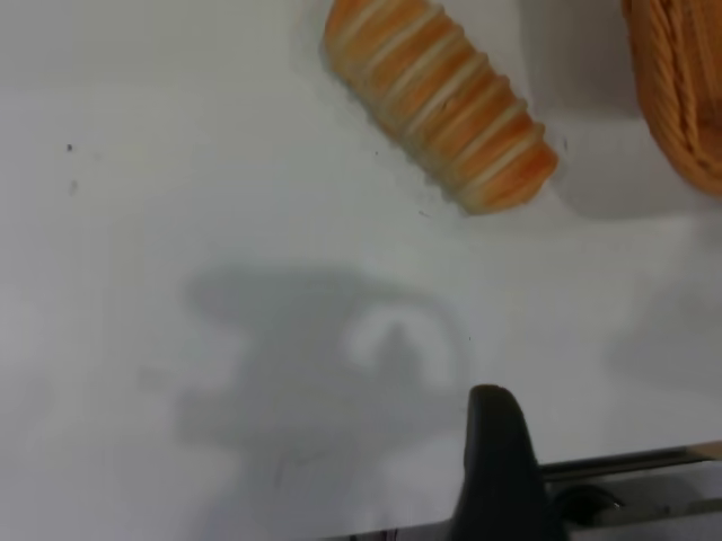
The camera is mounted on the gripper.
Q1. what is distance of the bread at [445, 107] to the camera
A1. roughly 35.0 centimetres

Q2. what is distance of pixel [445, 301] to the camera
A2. roughly 39.0 centimetres

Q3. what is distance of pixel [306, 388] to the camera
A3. roughly 38.2 centimetres

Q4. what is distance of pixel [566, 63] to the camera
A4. roughly 39.9 centimetres

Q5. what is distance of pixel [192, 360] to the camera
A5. roughly 37.7 centimetres

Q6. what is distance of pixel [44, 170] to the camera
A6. roughly 37.2 centimetres

